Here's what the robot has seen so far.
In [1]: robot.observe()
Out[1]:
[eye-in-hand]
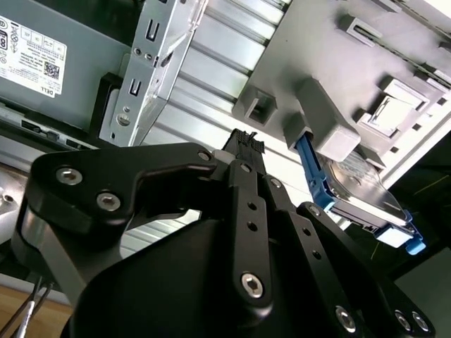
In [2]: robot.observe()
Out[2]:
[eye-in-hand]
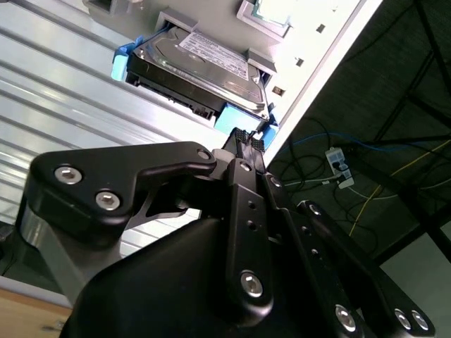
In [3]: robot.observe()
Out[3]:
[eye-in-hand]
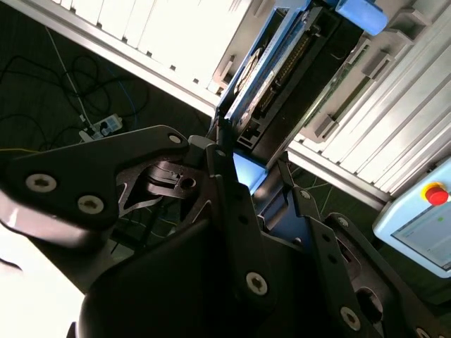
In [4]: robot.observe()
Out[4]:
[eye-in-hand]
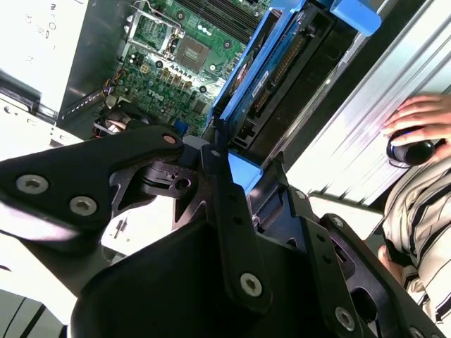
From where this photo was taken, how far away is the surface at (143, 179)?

Estimated at 0.104 meters.

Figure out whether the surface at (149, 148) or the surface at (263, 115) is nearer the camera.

The surface at (149, 148), it seems.

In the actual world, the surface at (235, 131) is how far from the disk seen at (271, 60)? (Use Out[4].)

They're about 0.037 meters apart.

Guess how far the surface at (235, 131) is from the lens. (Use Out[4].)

Depth: 0.141 meters.

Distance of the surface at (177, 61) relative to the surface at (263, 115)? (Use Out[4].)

Around 0.321 meters.

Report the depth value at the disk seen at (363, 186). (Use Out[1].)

I'd estimate 0.279 meters.

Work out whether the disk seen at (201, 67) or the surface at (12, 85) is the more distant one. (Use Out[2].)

Probably the surface at (12, 85).

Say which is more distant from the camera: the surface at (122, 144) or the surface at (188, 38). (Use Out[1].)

It's the surface at (188, 38).

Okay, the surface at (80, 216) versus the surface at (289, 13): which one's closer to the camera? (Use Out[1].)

The surface at (80, 216) is in front.

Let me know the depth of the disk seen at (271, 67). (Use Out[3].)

The disk seen at (271, 67) sits about 0.129 meters away.

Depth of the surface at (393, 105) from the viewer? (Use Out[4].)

The camera is 0.444 meters from the surface at (393, 105).

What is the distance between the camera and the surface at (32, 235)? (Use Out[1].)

Roughly 0.075 meters.

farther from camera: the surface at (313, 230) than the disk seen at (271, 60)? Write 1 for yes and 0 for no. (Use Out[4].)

0

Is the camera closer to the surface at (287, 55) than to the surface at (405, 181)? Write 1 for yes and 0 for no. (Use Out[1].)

1

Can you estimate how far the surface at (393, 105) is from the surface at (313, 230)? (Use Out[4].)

0.440 meters or so.

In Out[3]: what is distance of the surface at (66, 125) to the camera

Around 1.360 meters.

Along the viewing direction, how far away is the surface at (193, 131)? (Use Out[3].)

It's about 1.344 meters away.

